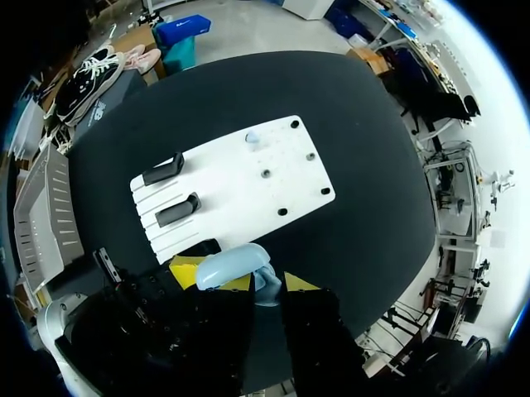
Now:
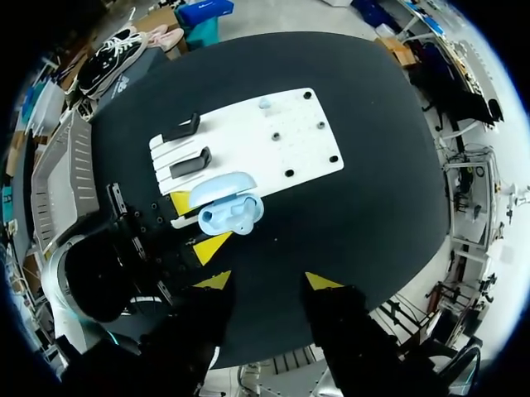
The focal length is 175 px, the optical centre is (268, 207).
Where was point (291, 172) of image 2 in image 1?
[285, 210]
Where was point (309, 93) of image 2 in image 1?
[296, 122]
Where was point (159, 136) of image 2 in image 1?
[140, 177]
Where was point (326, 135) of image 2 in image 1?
[317, 166]
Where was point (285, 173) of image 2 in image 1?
[278, 212]
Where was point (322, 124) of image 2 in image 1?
[312, 155]
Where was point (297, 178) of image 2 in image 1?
[291, 215]
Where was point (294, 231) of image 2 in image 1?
[291, 268]
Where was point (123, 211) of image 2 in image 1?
[117, 279]
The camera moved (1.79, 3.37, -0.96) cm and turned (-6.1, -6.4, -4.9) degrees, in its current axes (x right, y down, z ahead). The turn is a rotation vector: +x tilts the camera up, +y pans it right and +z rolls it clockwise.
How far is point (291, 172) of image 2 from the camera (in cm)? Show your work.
Match in image 1: (285, 210)
Lens distortion: small
Corrected for the turn = (285, 210) rotated by (6.1, 6.4, 4.9) degrees = (306, 194)
Disparity in y = 194 - 172 = 22 px
Pixels from centre = 194 - 207 = -13 px
Depth = (focal length * move down - pixels from centre * move ahead) / disparity = (175 * 3.37 - (-13) * (-0.96)) / 22 = (589.75 - 12.48) / 22 = 577.27 / 22 = 26.2 cm
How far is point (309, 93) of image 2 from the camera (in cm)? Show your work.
Match in image 1: (296, 122)
Lens distortion: too large to triangulate
Depth by eye ~ 24.7 cm
